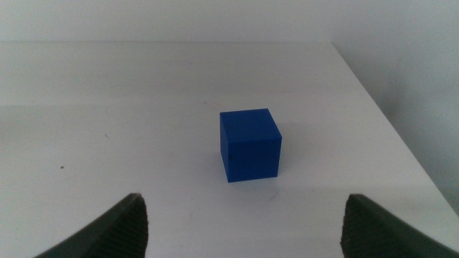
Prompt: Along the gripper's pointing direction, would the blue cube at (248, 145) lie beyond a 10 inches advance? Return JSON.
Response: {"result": false}

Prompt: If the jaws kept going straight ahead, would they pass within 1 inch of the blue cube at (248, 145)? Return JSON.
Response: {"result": false}

